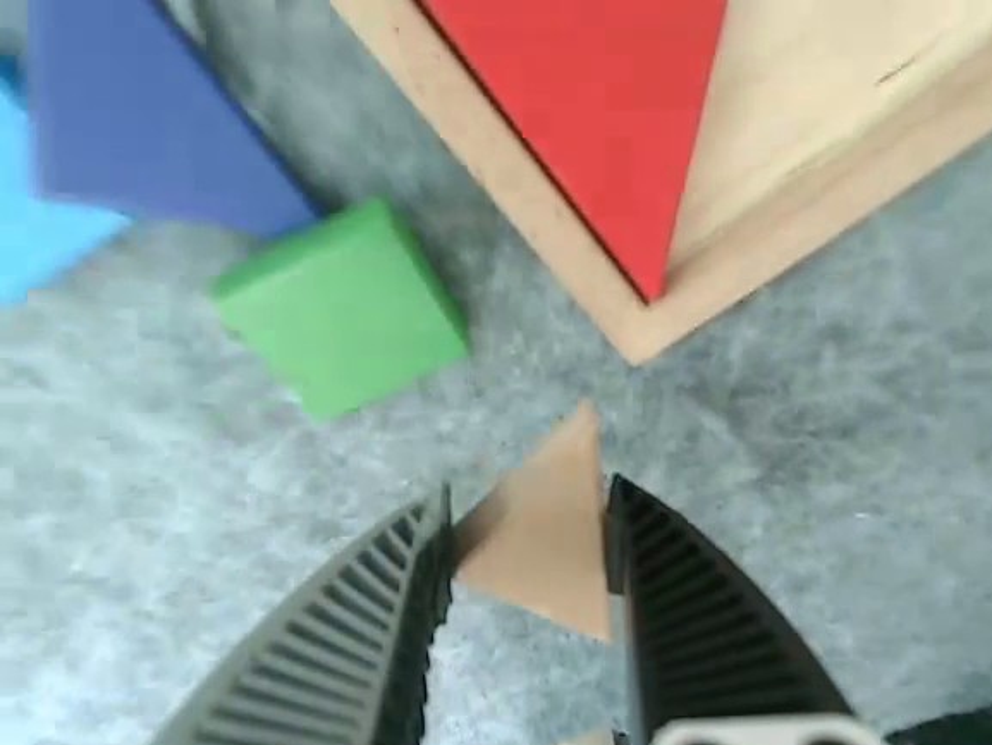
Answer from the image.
> what's the real distance the green square near (341,305) to the square wooden tray near (843,98)
[A] 15.9 cm
[B] 5.1 cm
[C] 9.0 cm
[D] 2.9 cm
C
> Would you mind estimating how wide the green square near (341,305) is?
[A] 2.3 cm
[B] 3.5 cm
B
